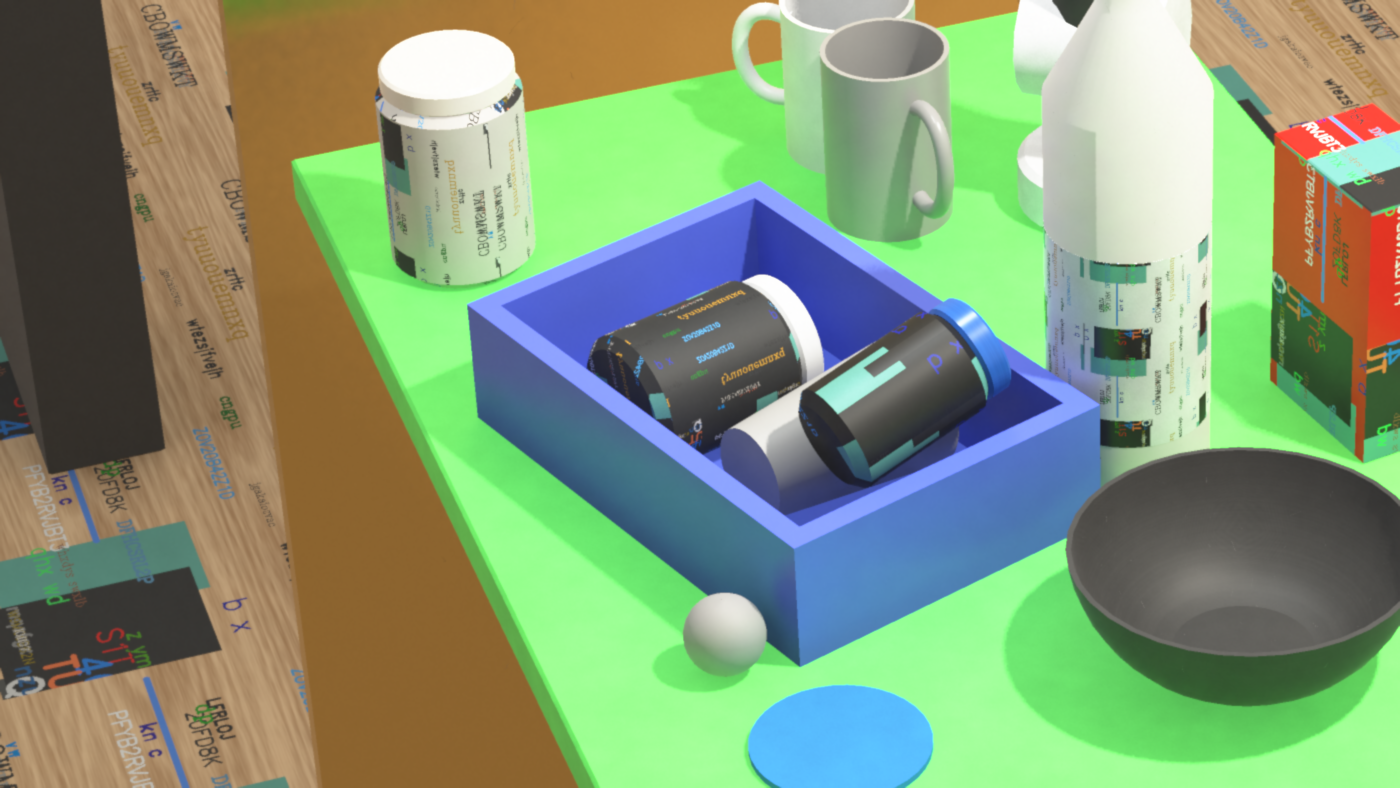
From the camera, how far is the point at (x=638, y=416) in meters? 2.41 meters
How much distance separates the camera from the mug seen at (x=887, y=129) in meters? 2.64 meters
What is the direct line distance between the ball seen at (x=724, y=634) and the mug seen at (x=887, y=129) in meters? 0.44 meters
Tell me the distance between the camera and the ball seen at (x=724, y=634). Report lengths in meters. 2.31 meters
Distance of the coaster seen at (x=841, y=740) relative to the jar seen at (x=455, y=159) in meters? 0.49 meters
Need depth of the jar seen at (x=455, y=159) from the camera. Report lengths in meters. 2.61 meters
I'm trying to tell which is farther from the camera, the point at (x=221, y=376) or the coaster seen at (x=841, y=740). the point at (x=221, y=376)
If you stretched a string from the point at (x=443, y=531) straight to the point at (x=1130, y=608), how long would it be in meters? 0.88 meters
